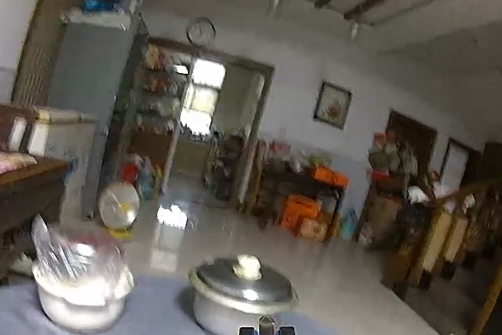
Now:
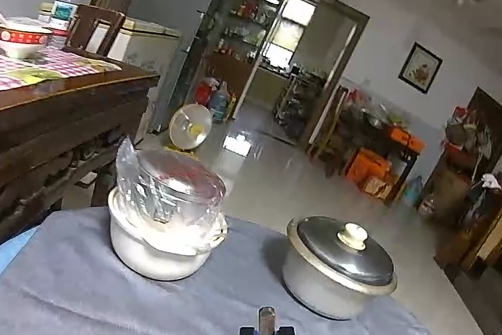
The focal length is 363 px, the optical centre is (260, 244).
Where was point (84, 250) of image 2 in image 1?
[21, 316]
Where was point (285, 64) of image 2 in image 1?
[206, 130]
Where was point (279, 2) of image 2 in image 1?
[188, 70]
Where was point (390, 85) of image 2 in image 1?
[306, 128]
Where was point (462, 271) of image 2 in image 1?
[410, 286]
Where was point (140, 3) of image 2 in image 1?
[56, 94]
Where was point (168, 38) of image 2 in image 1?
[85, 123]
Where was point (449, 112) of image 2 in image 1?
[368, 141]
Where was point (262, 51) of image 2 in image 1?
[180, 121]
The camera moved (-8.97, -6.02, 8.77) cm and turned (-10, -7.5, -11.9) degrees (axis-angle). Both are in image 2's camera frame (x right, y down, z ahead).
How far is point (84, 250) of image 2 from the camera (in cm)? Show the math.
Same point in image 1: (21, 316)
Lens distortion: too large to triangulate
Depth: about 48.9 cm
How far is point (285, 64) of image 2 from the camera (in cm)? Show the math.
Same point in image 1: (206, 130)
Lens distortion: too large to triangulate
Depth: about 451.7 cm
